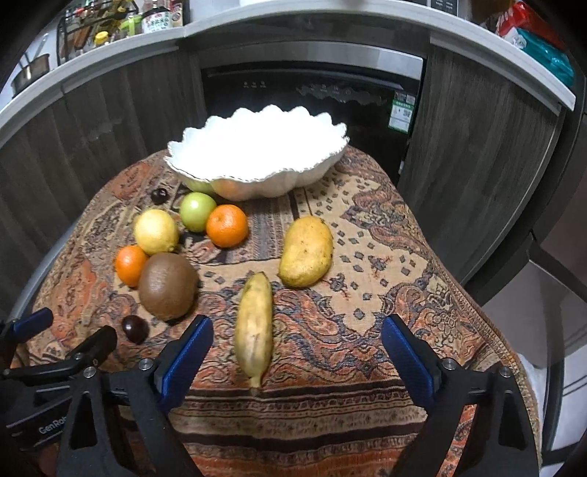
How much farther from the viewer is the spot at pixel (x=258, y=171) than the spot at pixel (x=318, y=434)? I need it in cm. Tell me briefly.
My estimate is 21.8 cm.
i need the depth for the spot at pixel (x=385, y=93)
I need it in cm. Tell me briefly.
Depth: 34.9 cm.
Compare the spot at pixel (x=380, y=161) with the spot at pixel (x=467, y=306): which one is closer to the camera? Tell me briefly.
Should be the spot at pixel (x=467, y=306).
Tell me the distance between the spot at pixel (x=385, y=93) and the spot at pixel (x=258, y=171). I need it in cm. Tell me briefly.
Just about 30.8 cm.
The spot at pixel (x=248, y=99) closer than the spot at pixel (x=370, y=119)? (yes/no)
no
